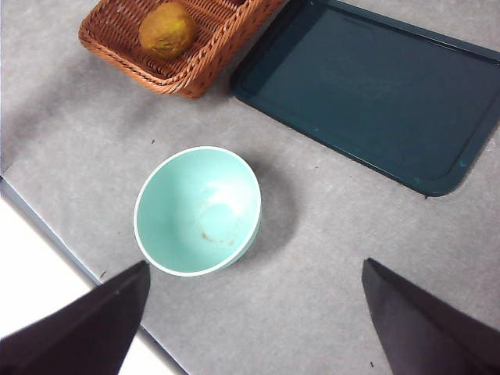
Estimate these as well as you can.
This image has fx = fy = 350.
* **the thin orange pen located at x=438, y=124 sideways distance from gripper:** Not found.
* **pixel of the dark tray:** x=374, y=94
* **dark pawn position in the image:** Can't see any dark pawn.
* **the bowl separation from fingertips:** 0.248 metres.
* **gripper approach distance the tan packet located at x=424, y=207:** Not in this picture.
